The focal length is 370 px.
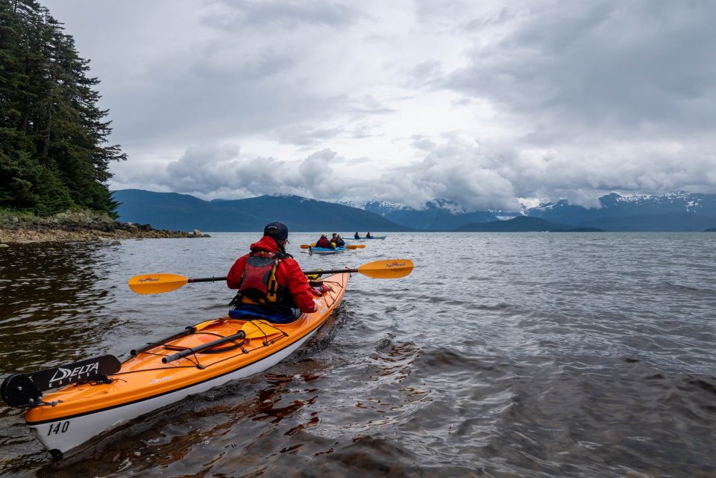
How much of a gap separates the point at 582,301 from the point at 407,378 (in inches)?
359

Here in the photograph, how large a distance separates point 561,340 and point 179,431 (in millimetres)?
7532

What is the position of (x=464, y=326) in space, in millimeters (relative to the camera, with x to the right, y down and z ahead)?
(2666, 2198, 9383)

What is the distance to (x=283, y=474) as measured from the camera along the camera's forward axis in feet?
11.7

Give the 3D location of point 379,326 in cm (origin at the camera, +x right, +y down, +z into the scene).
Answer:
(54, 222, 948)

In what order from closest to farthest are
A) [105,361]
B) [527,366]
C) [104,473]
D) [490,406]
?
[104,473] < [105,361] < [490,406] < [527,366]

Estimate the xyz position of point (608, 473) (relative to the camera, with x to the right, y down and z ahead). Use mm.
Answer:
(2489, 2326, 3709)

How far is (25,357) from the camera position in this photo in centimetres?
648

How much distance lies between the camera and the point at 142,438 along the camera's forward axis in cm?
419

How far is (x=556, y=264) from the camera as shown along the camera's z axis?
25.2 meters

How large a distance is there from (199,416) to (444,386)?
11.6 feet

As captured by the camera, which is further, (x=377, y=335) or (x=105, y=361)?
(x=377, y=335)

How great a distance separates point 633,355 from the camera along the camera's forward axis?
714 centimetres

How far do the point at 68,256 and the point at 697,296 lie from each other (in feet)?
98.2

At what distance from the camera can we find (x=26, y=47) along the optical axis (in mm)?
36312

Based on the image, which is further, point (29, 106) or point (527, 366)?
point (29, 106)

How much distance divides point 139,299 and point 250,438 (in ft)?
33.3

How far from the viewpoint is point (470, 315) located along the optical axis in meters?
10.7

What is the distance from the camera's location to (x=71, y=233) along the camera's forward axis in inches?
1412

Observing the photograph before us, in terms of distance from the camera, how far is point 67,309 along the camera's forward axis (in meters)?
10.0

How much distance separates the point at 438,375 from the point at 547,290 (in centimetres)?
1041

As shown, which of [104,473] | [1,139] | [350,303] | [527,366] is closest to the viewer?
[104,473]
